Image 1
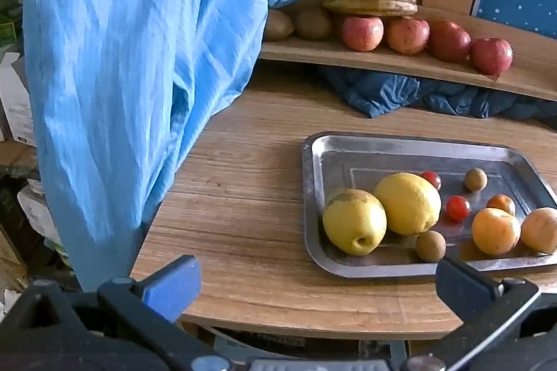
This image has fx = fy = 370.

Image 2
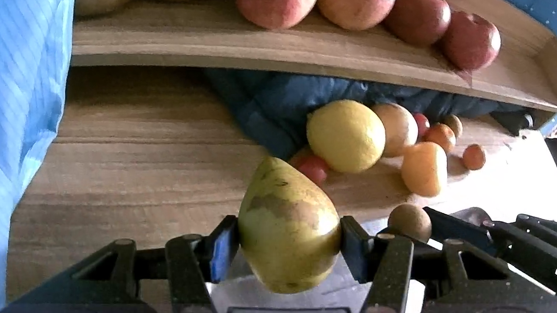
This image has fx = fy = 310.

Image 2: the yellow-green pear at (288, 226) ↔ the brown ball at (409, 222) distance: 8 centimetres
